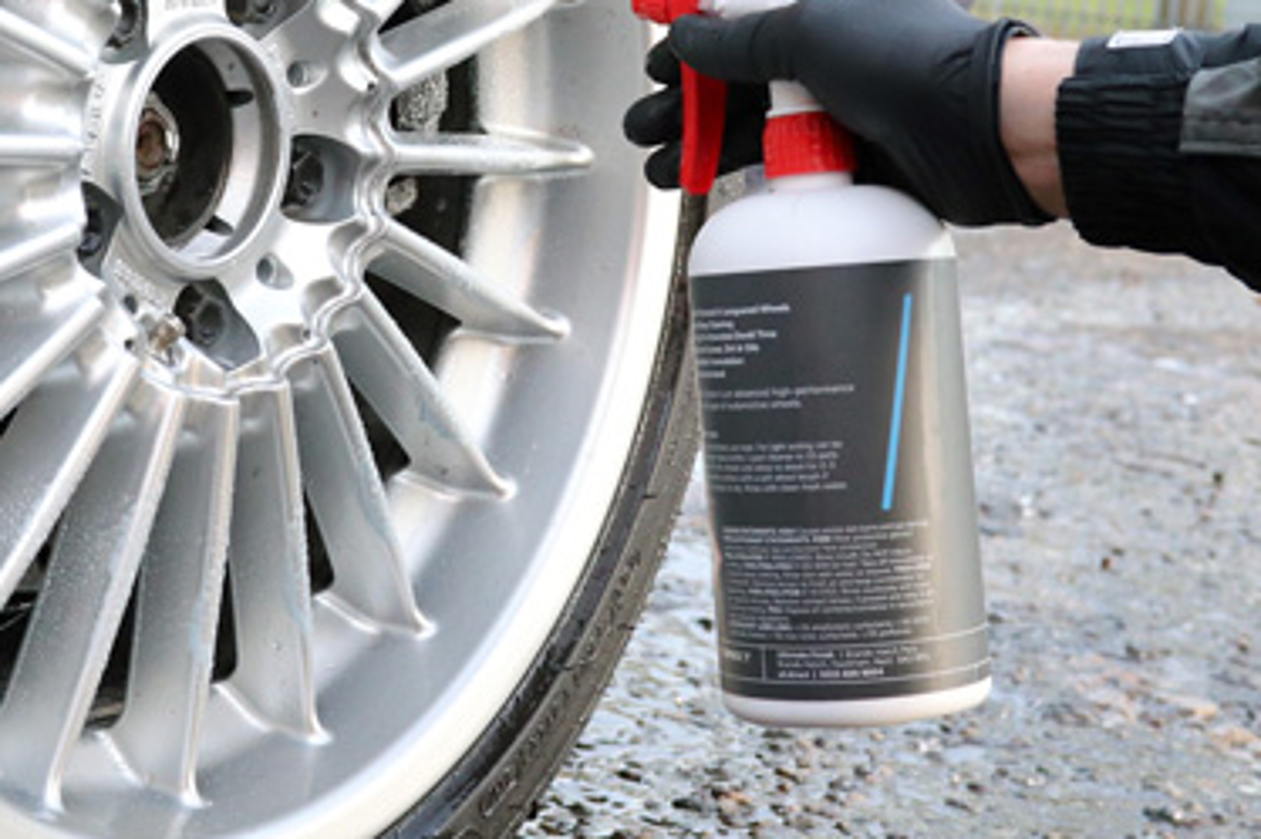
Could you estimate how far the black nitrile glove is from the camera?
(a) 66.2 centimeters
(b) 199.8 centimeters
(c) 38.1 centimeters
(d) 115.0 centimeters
d
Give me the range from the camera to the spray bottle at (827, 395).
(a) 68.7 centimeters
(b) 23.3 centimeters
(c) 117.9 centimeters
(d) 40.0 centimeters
c
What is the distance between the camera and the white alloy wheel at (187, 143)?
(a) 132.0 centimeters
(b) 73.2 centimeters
a
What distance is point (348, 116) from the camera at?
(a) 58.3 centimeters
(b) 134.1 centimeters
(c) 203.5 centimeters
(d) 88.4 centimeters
b
